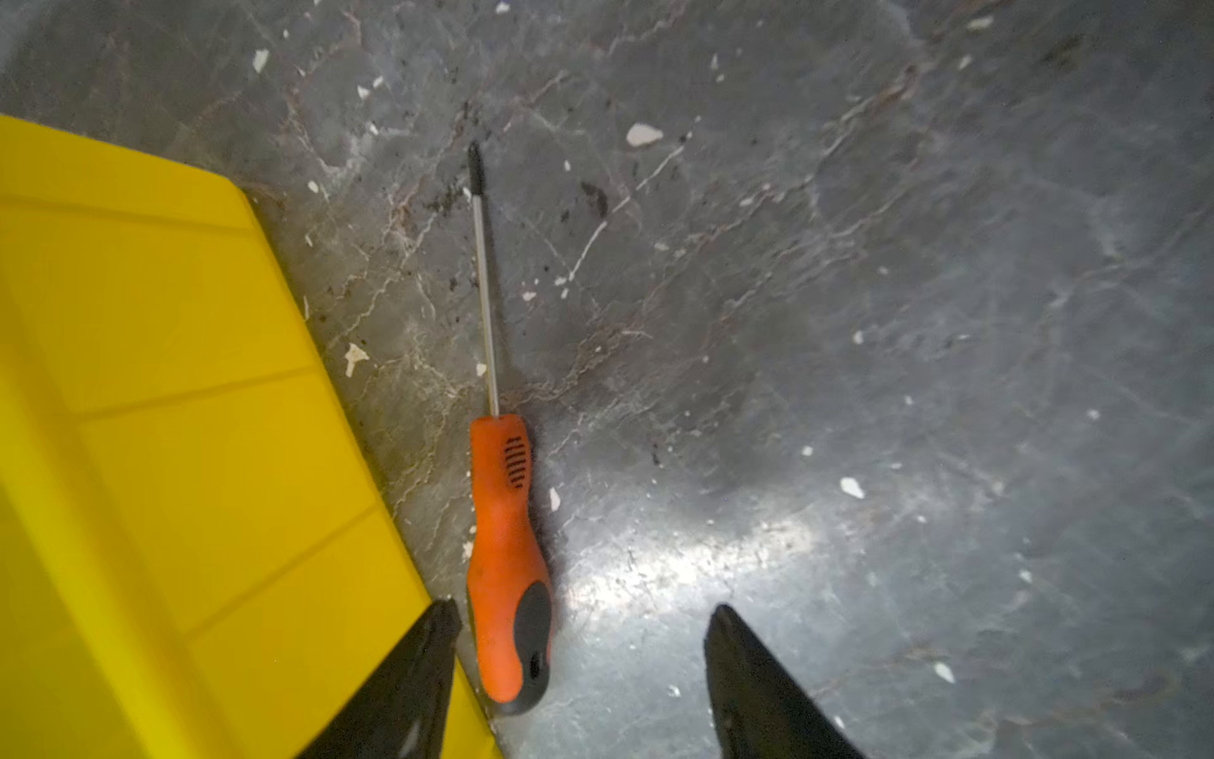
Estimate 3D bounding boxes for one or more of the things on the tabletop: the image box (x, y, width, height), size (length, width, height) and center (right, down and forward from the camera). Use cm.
orange screwdriver: [467, 143, 86, 572], [15.0, 2.1, 2.4], [-3.5, 1.5, 12.2] cm

